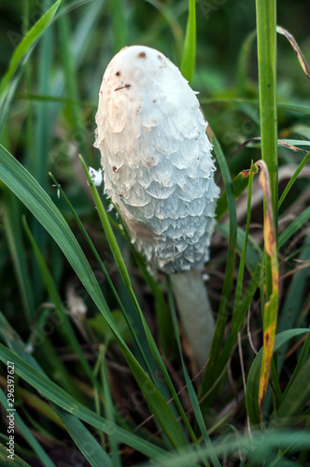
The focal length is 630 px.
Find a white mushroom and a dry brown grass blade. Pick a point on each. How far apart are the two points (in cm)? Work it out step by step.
White mushroom: at (160, 175), depth ≈ 24.7 cm
Dry brown grass blade: at (274, 284), depth ≈ 23.3 cm
Offset across the image ≈ 5.9 cm
Depth offset = 24.7 − 23.3 = 1.4 cm
Distance = √(offset across the image² + depth offset²) = √(5.9² + 1.4²) = 6.1 cm
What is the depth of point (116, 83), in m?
0.240
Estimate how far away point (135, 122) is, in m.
0.236
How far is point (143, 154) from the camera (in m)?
0.241
